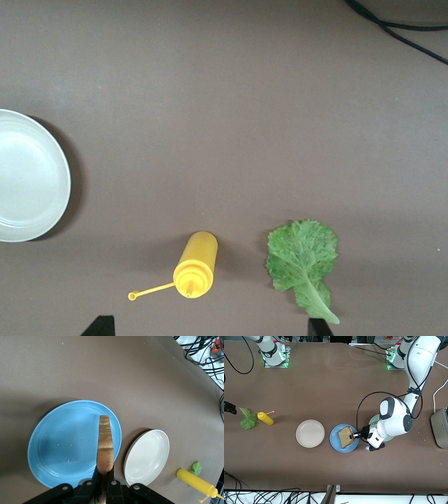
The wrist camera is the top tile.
[request] Would the hand remain short of the leaf seen at x=302, y=261 following a 40cm forward move along its axis? Reply YES or NO.
[reply] NO.
[request] left/right distance from the fingertips to the leaf seen at x=302, y=261
(in cm) Answer in a sentence.
[reply] The sideways correction needed to align the end effector with the leaf seen at x=302, y=261 is 11.5cm to the right.
